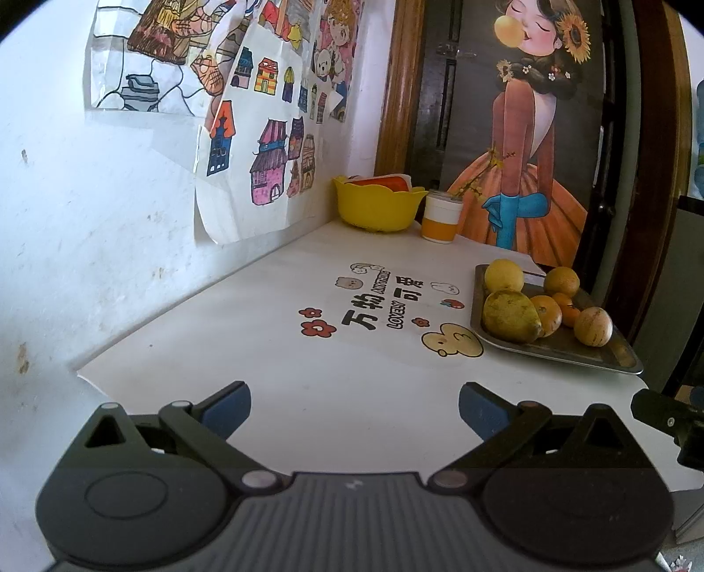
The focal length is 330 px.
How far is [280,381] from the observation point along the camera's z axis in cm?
21.2

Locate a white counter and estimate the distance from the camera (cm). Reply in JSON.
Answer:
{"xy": [308, 396], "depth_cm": 20.4}

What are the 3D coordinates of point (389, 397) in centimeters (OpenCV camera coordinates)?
(2.3, 6.2, 21.4)

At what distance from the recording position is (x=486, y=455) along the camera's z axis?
0.208 feet

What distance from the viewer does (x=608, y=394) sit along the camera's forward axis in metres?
0.233

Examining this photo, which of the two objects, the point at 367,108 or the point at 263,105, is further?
the point at 367,108

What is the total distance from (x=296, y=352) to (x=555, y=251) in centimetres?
114.3

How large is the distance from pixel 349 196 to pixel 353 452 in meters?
0.558

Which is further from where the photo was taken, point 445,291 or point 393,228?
point 393,228

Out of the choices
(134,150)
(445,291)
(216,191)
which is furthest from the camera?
(445,291)

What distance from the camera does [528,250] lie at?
1.045m

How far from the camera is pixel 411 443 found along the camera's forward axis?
0.583 feet

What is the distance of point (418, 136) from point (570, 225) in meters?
0.647

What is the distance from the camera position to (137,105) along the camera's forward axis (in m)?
0.168

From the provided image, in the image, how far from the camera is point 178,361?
8.03 inches

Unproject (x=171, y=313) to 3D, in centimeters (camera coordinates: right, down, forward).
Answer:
(-16.3, 0.8, 25.9)

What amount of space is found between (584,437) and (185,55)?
1.124 feet

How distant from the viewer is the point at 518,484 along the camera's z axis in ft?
0.160
